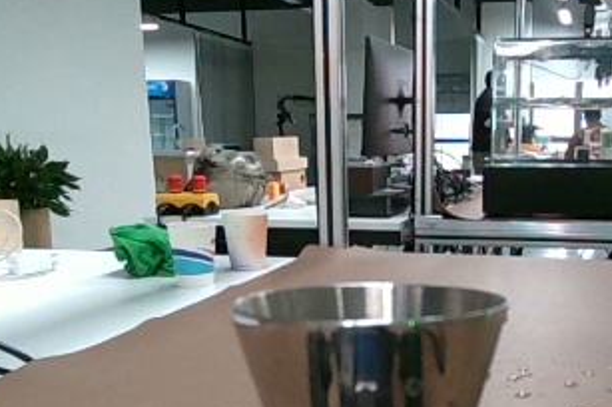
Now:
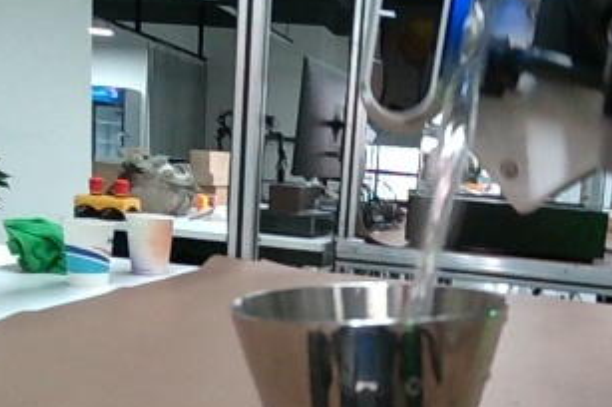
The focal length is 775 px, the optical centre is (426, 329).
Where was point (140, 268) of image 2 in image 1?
[239, 264]
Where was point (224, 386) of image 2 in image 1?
hidden
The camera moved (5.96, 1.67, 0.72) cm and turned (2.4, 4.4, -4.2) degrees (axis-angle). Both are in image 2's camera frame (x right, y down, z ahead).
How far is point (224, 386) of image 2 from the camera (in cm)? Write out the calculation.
Match in image 1: hidden, so can't triangulate
Depth ≈ 60.2 cm
